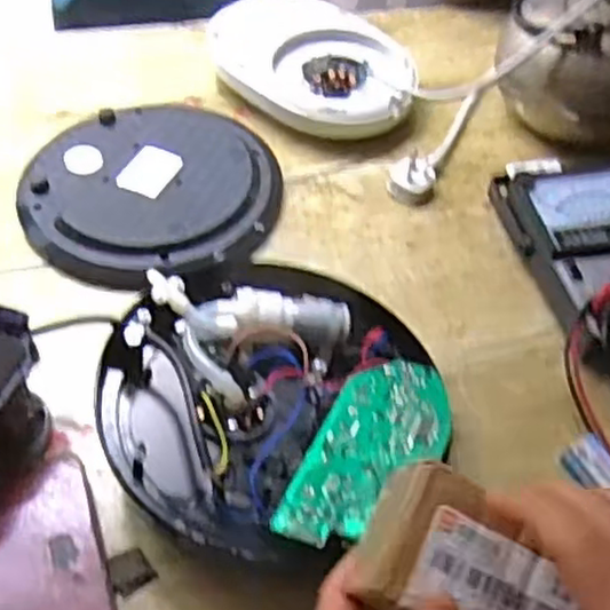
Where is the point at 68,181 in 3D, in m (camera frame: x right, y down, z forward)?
(-0.194, -0.101, 0.674)

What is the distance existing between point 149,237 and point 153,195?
0.146 feet

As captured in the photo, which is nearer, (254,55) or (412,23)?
(254,55)

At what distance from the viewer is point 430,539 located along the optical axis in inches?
13.80

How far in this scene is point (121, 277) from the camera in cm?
61.7

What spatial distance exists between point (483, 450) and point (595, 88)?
1.120ft

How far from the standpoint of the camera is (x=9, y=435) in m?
0.513

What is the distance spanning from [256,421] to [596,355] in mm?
241

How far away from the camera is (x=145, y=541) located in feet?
1.651

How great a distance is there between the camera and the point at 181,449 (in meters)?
0.512

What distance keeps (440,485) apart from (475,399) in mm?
217

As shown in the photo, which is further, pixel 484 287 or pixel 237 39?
pixel 237 39

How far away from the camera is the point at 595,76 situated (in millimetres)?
691

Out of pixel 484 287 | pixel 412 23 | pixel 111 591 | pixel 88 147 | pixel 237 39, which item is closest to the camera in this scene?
pixel 111 591

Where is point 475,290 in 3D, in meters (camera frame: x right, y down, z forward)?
(0.131, -0.011, 0.633)

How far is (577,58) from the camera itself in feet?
2.254

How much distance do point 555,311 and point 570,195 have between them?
0.105 metres

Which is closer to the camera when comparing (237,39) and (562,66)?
(562,66)

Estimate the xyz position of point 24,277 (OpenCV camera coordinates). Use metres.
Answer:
(-0.213, -0.021, 0.624)

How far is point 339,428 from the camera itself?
0.508 metres

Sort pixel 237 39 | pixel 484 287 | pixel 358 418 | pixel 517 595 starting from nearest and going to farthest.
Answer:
pixel 517 595
pixel 358 418
pixel 484 287
pixel 237 39

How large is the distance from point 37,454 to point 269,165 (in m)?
0.311

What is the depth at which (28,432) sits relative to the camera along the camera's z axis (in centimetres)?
52.0
